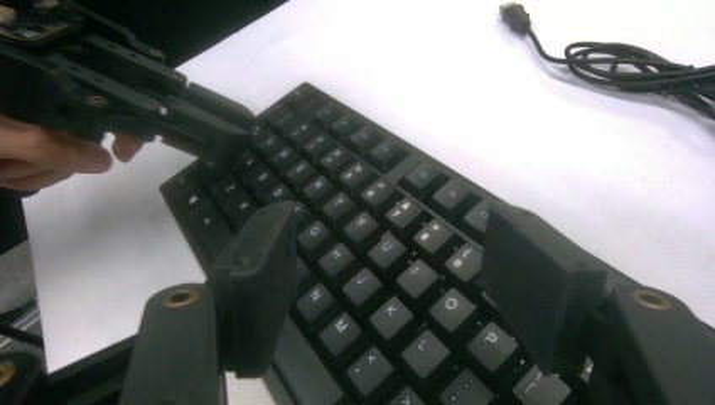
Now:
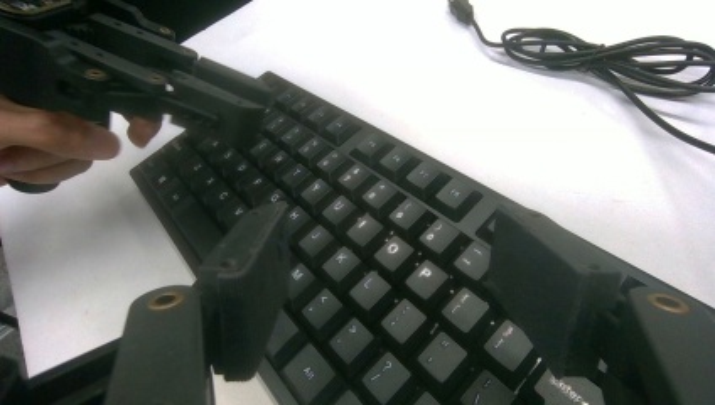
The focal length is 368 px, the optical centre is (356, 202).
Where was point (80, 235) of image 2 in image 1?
[107, 252]
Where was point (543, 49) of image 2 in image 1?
[615, 68]
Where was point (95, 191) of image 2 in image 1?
[124, 204]
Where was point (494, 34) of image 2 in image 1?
[556, 48]
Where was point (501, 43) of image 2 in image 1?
[564, 58]
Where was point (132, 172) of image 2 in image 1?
[162, 188]
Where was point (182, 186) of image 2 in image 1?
[213, 206]
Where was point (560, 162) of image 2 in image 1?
[640, 204]
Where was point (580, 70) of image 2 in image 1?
[661, 93]
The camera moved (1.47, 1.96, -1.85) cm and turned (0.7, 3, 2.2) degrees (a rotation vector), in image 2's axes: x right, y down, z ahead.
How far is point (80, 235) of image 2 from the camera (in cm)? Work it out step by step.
Match in image 1: (107, 252)
Lens distortion: small
Corrected for the turn = (107, 252) rotated by (-0.7, -3, -2.2) degrees = (80, 269)
Disparity in y = 269 − 235 = 34 px
Pixels from centre = 269 − 202 = 67 px
Depth = (focal length × move down − pixels from centre × move ahead) / disparity = (368 × 1.96 − 67 × (-1.85)) / 34 = (721.28 − (-123.95)) / 34 = 845.23 / 34 = 24.9 cm
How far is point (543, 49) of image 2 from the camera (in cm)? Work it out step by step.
Match in image 1: (615, 68)
Lens distortion: small
Corrected for the turn = (615, 68) rotated by (-0.7, -3, -2.2) degrees = (581, 68)
Disparity in x = 581 − 543 = 38 px
Pixels from centre = 581 − 356 = 225 px
Depth = (focal length × move right − pixels from centre × move ahead) / disparity = (368 × 1.47 − 225 × (-1.85)) / 38 = (540.96 − (-416.25)) / 38 = 957.21 / 38 = 25.2 cm
